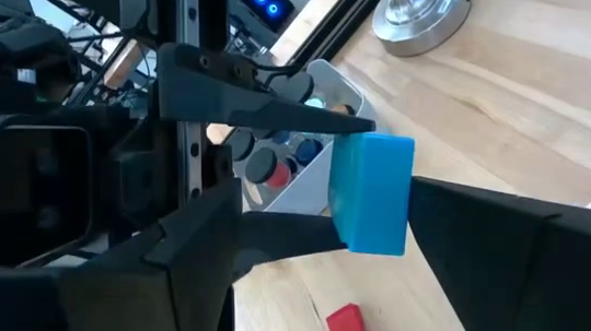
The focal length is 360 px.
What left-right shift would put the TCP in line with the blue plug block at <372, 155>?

For the blue plug block at <372, 155>: 0.5 in right.

